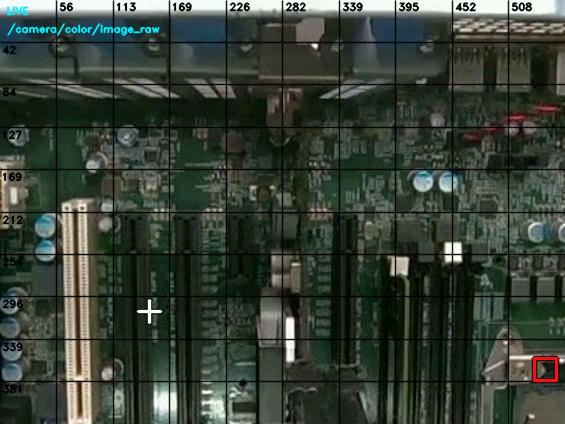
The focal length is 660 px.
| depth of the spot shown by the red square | 27 centimeters |
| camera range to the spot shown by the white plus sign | 26 centimeters |
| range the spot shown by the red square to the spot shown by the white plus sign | 16 centimeters |
